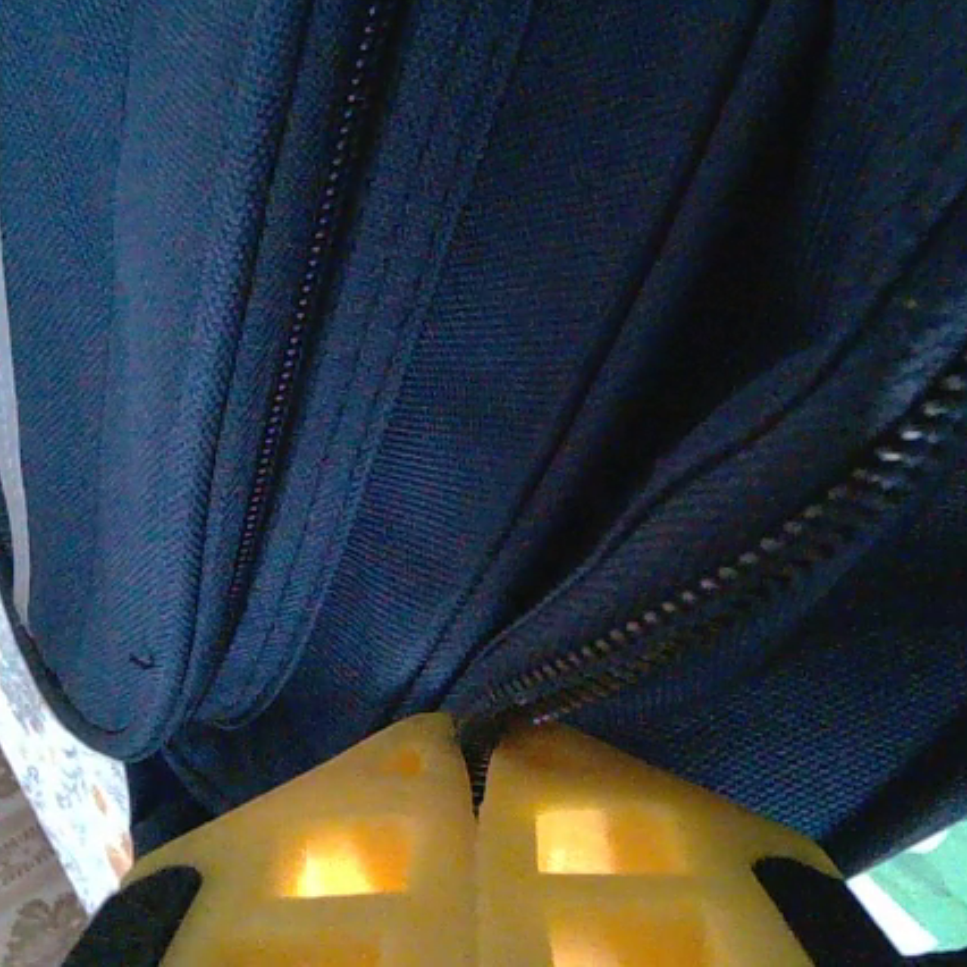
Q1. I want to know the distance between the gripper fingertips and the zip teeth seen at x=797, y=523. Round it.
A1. 5 centimetres.

